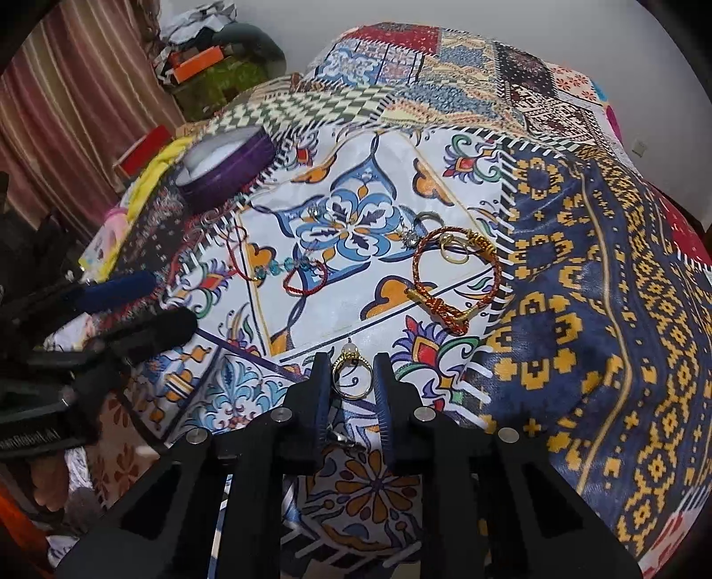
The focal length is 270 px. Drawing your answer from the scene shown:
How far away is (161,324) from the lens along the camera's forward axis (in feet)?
0.318

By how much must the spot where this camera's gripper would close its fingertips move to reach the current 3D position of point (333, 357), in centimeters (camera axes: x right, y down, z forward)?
(-0.7, -0.7, -0.1)

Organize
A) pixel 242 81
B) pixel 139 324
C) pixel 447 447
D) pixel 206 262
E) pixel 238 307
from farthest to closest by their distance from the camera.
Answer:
pixel 242 81 > pixel 206 262 > pixel 238 307 > pixel 139 324 > pixel 447 447

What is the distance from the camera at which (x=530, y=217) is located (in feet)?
0.476

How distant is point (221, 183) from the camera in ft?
0.665

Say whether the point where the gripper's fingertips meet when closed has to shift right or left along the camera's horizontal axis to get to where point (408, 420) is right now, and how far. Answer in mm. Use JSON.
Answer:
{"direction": "right", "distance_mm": 17}

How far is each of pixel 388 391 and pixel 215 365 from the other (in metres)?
0.096

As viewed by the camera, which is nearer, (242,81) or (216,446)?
(216,446)

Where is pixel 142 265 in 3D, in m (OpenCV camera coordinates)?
(-0.171, -0.024, 0.183)

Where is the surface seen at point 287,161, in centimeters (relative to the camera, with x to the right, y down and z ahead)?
(-5.5, -12.3, 22.9)

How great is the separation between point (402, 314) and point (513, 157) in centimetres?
14.9

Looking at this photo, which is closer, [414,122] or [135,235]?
[414,122]

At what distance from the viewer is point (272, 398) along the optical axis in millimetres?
120

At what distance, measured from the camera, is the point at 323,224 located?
0.589 feet

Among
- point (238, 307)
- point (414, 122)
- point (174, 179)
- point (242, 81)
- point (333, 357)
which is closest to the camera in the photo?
point (333, 357)

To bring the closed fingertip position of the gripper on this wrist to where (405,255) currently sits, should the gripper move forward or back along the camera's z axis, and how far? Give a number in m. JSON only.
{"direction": "forward", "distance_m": 0.027}

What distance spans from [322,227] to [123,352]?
0.139m

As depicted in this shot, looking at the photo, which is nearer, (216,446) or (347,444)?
(216,446)

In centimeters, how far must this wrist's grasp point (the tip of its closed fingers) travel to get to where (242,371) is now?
5.4

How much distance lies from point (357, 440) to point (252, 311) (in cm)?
8.9

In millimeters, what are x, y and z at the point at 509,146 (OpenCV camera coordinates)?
(125, -114, 162)

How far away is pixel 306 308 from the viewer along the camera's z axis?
0.472 ft

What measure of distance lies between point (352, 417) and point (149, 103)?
1945 millimetres

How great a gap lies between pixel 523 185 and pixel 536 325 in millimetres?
118

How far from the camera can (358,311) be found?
5.50 inches

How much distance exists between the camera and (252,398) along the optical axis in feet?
0.396

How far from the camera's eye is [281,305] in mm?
148
